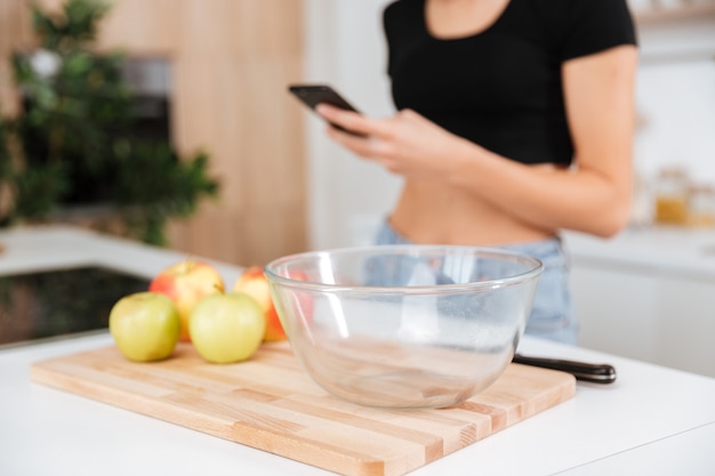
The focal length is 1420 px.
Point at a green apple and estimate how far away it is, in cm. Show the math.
Location: (226, 327)
Edge pixels: (191, 338), (263, 315)
Span in pixels = √((263 - 191)² + (338 - 315)²) = 76 px
Physical span ≈ 7.1 cm
Distance = focal length × physical span / span in pixels = 1420 × 7.1 / 76 = 132.7 cm
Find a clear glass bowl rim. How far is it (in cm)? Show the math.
Location: (408, 251)
Edge pixels: (264, 269), (543, 265)
Span in pixels = √((543 - 264)² + (269 - 265)²) = 279 px
Physical span ≈ 26.2 cm
Distance = focal length × physical span / span in pixels = 1420 × 26.2 / 279 = 133.3 cm
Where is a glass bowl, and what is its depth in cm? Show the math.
Location: (403, 320)
Edge pixels: (280, 317), (527, 317)
Span in pixels = 527 - 280 = 247 px
Physical span ≈ 20.8 cm
Distance = focal length × physical span / span in pixels = 1420 × 20.8 / 247 = 119.6 cm
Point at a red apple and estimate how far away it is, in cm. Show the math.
Location: (187, 288)
Edge pixels: (179, 339), (202, 261)
Span in pixels = √((202 - 179)² + (339 - 261)²) = 81 px
Physical span ≈ 8.1 cm
Distance = focal length × physical span / span in pixels = 1420 × 8.1 / 81 = 142.0 cm
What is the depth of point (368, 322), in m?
1.192
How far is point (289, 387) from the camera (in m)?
1.271
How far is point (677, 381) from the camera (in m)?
1.330
